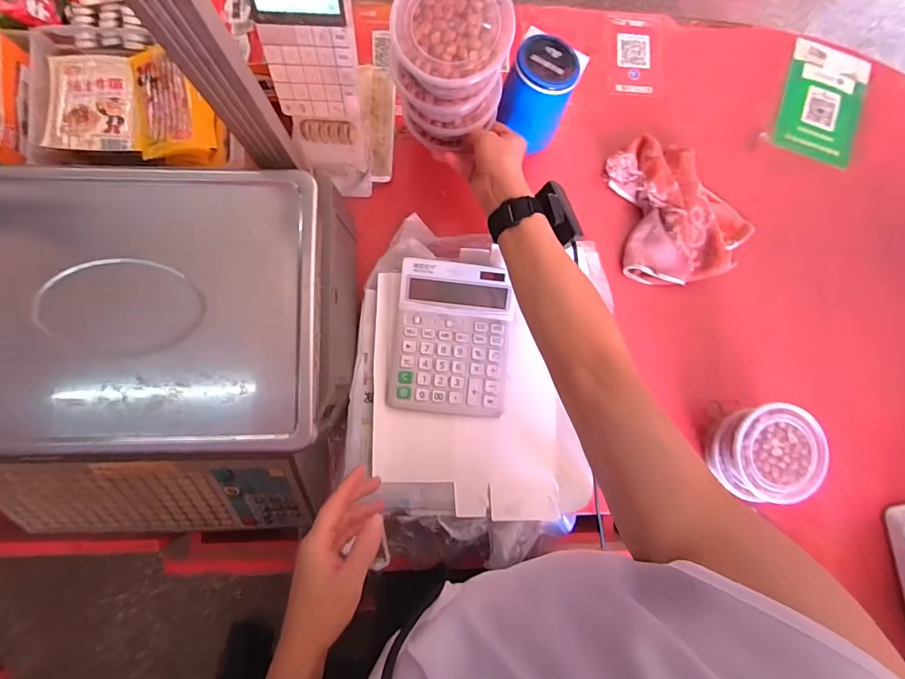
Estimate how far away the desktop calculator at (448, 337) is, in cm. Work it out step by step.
Endpoints: (446, 260), (447, 414)
Physical size ≈ 19.4 cm
Size in pixels = √((447 - 446)² + (414 - 260)²) = 154 px
Focal length ≈ 410 px
Distance = focal length · physical size / size in pixels = 410 · 19.4 / 154 = 51.6 cm
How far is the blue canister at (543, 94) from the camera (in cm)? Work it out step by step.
Endpoints: (571, 47), (527, 152)
Physical size ≈ 14.3 cm
Size in pixels = √((571 - 527)² + (152 - 47)²) = 114 px
Distance = focal length · physical size / size in pixels = 410 · 14.3 / 114 = 51.4 cm
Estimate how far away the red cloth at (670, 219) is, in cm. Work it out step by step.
Endpoints: (648, 134), (648, 284)
Physical size ≈ 20.4 cm
Size in pixels = 284 - 134 = 150 px
Distance = focal length · physical size / size in pixels = 410 · 20.4 / 150 = 55.8 cm
